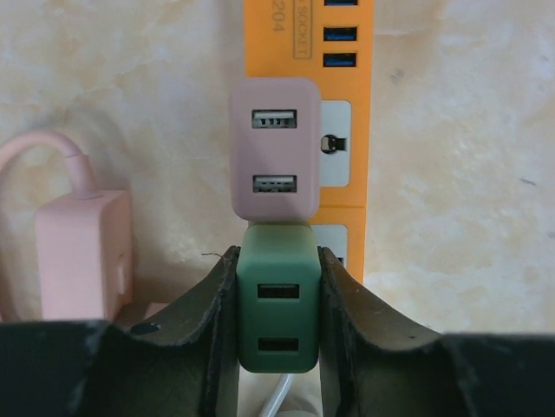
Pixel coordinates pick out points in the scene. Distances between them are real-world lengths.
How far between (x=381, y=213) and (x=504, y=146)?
2.54 inches

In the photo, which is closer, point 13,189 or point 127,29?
point 127,29

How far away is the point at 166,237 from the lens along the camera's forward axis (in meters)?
0.194

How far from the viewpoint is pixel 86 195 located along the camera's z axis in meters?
0.168

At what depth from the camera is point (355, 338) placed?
2.61 inches

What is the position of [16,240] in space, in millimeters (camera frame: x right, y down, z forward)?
(-139, 17, 199)

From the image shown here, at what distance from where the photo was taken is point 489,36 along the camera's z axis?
0.163 metres

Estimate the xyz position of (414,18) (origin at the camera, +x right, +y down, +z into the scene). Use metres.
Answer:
(0.060, -0.084, 0.163)

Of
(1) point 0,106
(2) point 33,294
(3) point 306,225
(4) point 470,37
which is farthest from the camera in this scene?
(2) point 33,294

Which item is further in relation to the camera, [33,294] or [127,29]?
[33,294]

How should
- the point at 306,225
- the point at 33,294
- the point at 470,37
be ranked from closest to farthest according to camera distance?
the point at 306,225
the point at 470,37
the point at 33,294

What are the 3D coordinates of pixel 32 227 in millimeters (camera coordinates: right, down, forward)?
(-129, 10, 197)

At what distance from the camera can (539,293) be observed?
0.189m

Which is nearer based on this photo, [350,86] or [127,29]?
[350,86]

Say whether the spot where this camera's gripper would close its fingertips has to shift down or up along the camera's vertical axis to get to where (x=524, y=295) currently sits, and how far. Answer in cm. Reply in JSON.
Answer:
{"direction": "down", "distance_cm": 2.6}

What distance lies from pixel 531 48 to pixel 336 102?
98 mm

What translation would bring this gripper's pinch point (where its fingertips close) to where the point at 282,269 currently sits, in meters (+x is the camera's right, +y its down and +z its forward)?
(0.000, -0.002, -0.041)

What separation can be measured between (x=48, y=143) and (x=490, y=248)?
8.53 inches

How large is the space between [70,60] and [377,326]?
18.2 cm

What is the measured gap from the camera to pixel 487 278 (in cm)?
18.9

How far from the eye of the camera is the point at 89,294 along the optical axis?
0.509ft

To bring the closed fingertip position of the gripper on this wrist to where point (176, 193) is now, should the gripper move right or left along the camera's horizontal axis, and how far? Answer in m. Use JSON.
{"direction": "left", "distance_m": 0.052}

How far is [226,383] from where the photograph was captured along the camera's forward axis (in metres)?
0.076

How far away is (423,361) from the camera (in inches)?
1.62

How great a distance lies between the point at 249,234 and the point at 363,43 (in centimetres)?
8.1

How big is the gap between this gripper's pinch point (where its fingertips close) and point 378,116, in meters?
0.081

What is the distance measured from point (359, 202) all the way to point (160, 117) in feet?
0.336
